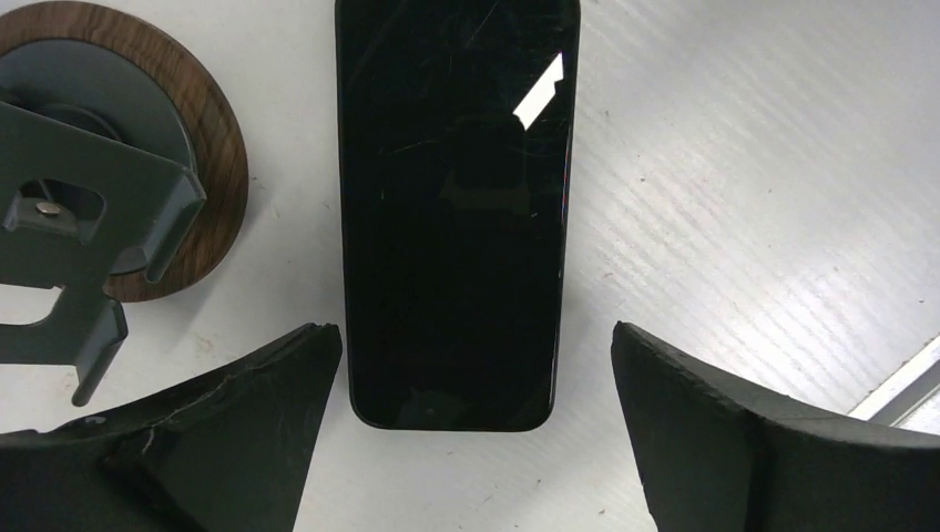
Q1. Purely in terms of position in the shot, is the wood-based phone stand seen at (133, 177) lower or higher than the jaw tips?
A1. Higher.

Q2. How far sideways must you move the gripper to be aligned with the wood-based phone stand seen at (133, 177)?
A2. 76 millimeters to the left.

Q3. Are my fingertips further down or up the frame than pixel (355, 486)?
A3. Up.

